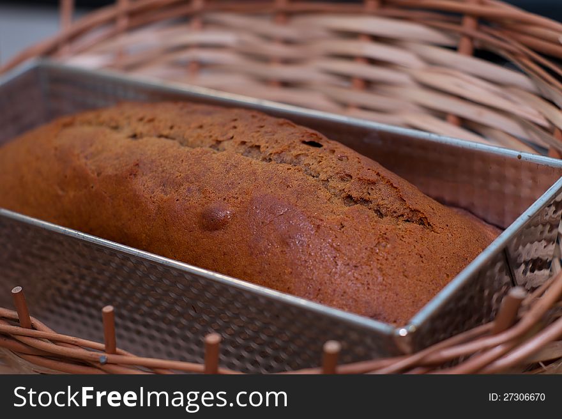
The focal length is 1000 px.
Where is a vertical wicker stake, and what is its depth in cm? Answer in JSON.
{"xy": [109, 329], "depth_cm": 42.1}
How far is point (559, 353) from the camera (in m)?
0.419
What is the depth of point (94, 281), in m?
0.488
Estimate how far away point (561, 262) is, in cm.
49.3
